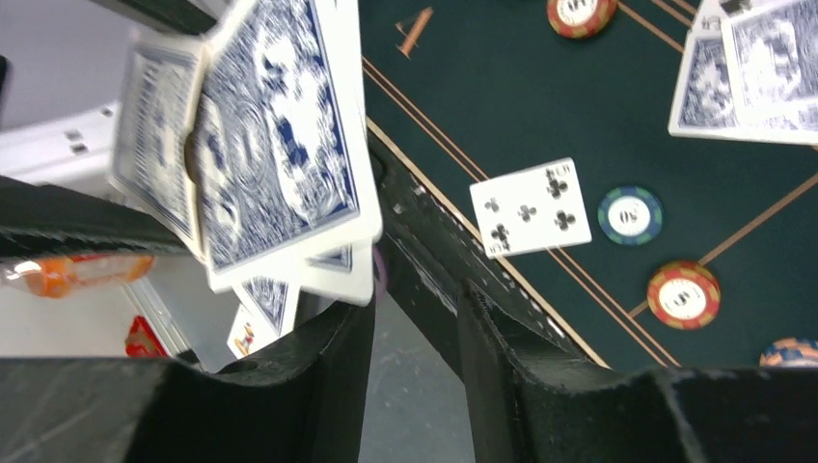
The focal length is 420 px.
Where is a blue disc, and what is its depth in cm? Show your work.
Pixel: (629, 212)
Endpoints: (630, 185), (630, 245)
Size in the image = 245 - 185 = 60 px
Real size ≈ 4.1 cm
Depth = focal length · real size / size in the image = 420 · 4.1 / 60 = 28.7 cm
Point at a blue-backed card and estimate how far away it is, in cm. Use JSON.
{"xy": [166, 58], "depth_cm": 12.6}
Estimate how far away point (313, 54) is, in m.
0.083
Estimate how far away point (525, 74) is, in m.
0.319
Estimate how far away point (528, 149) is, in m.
0.328
